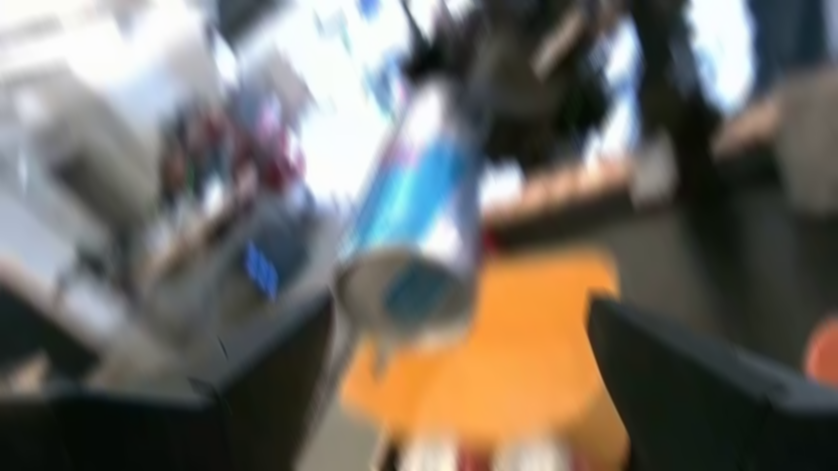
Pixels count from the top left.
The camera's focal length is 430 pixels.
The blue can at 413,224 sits 1.7 inches from the gripper's fingertips.
